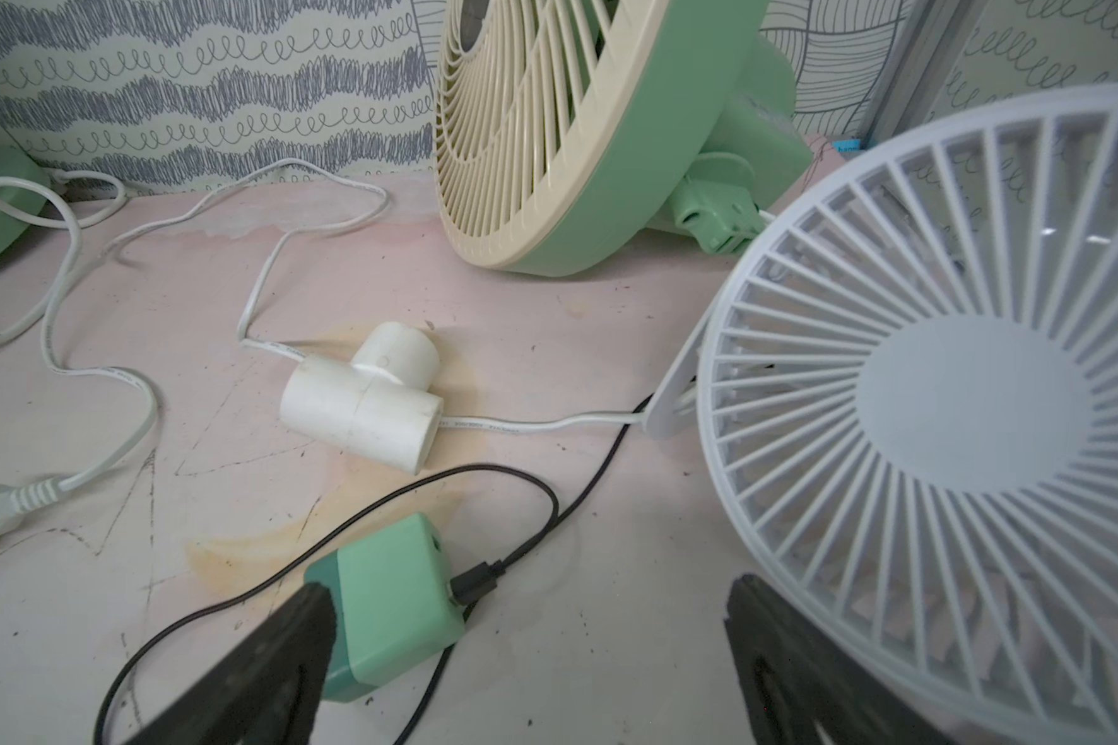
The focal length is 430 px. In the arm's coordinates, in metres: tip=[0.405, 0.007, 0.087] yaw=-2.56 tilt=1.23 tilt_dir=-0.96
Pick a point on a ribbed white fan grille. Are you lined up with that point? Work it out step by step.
Ribbed white fan grille: at (941, 414)
Where the gripper would land if it went straight down: (543, 673)
Error right in the picture ~ 0.101 m
Error up in the picture ~ 0.033 m
Picture right, in the arm's axes = (cos(yaw), sin(yaw)) = (cos(-2.56), sin(-2.56)) = (-0.836, -0.549)
Picture up, in the arm's axes = (-sin(yaw), cos(yaw)) = (0.549, -0.836)
Move = error right * picture right + error up * picture up = 0.101 * (-0.836, -0.549) + 0.033 * (0.549, -0.836) = (-0.066, -0.083) m
Goal = tip + move = (0.405, 0.007) + (-0.066, -0.083) = (0.339, -0.076) m
Distance to move = sqrt((-0.066)**2 + (-0.083)**2) = 0.106 m
Lined up (within 0.02 m)? 0.106 >= 0.02, so no
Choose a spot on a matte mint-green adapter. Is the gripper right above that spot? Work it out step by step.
Matte mint-green adapter: at (383, 610)
Where the gripper would land if it went straight down: (543, 673)
Error right in the picture ~ -0.049 m
Error up in the picture ~ 0.011 m
Picture right, in the arm's axes = (cos(yaw), sin(yaw)) = (cos(-2.56), sin(-2.56)) = (-0.836, -0.549)
Picture up, in the arm's axes = (-sin(yaw), cos(yaw)) = (0.549, -0.836)
Move = error right * picture right + error up * picture up = -0.049 * (-0.836, -0.549) + 0.011 * (0.549, -0.836) = (0.047, 0.018) m
Goal = tip + move = (0.405, 0.007) + (0.047, 0.018) = (0.452, 0.025) m
Distance to move = sqrt(0.047**2 + 0.018**2) = 0.050 m
Lined up (within 0.02 m)? 0.050 >= 0.02, so no
